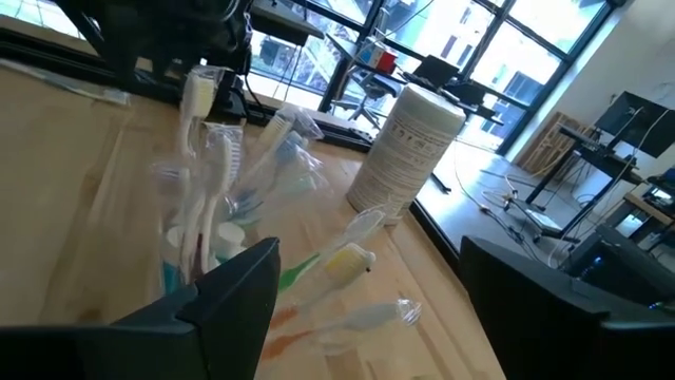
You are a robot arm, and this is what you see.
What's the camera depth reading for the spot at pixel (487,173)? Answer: 4.52m
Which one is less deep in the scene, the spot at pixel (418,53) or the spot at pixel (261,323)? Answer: The spot at pixel (261,323)
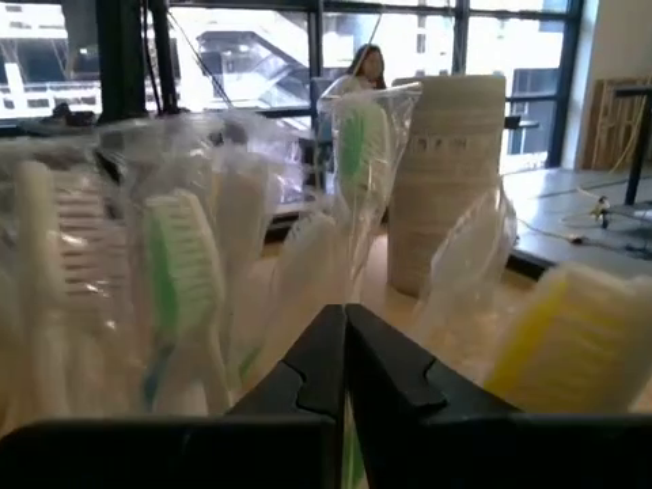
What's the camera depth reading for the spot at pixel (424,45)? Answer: 3.95m
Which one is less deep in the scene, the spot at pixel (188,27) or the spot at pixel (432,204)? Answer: The spot at pixel (432,204)
